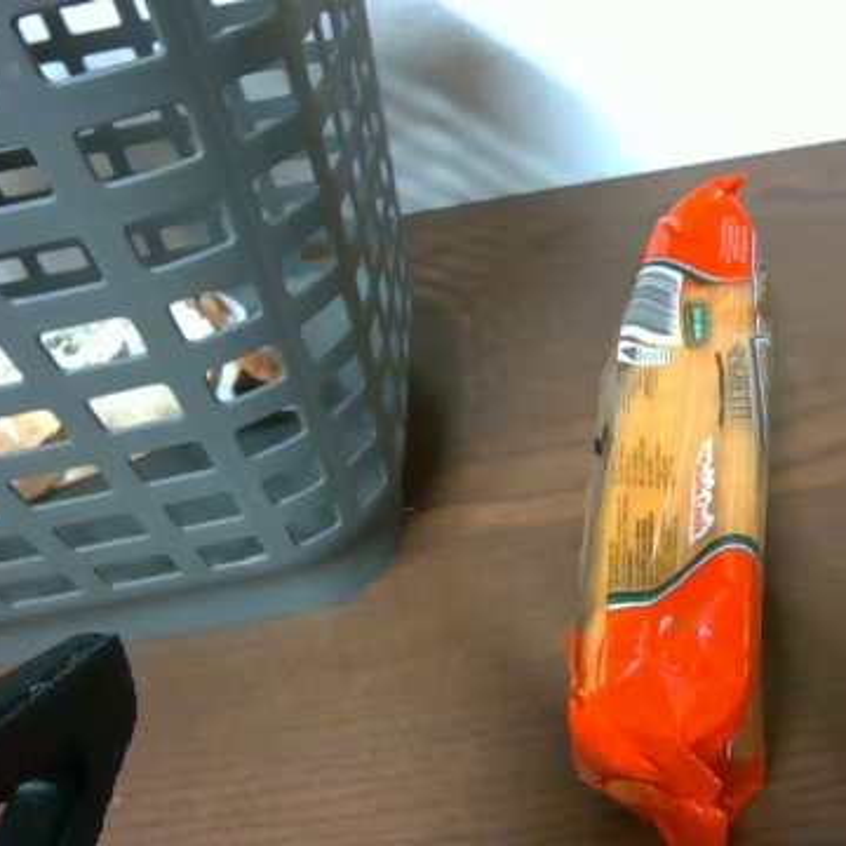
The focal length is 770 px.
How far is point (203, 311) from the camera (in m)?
0.21
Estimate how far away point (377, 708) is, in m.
0.26
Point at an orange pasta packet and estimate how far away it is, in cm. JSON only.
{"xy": [663, 642], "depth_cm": 19.8}
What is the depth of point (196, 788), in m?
0.25
